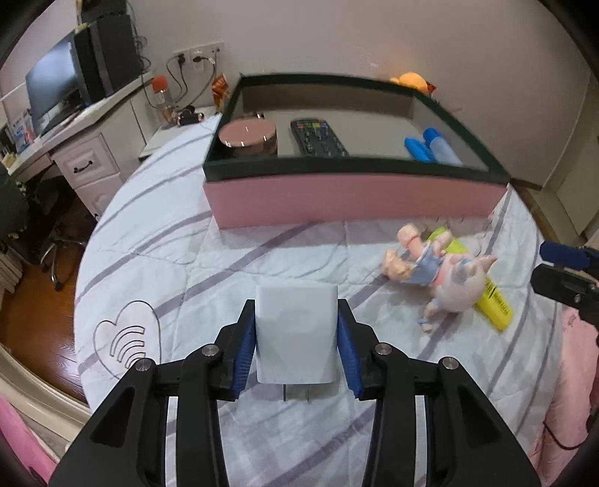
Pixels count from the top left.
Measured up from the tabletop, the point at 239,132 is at 5 cm.
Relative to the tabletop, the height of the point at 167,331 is 0 cm.
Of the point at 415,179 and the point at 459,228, the point at 459,228 is lower.
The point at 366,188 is 3 cm above the tabletop.
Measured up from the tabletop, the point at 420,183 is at 4 cm.
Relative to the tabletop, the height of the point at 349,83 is 4 cm.
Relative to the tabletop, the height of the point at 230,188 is 4 cm.
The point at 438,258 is 3 cm above the tabletop.
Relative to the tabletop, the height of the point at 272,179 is 4 cm.
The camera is 13 cm above the tabletop.
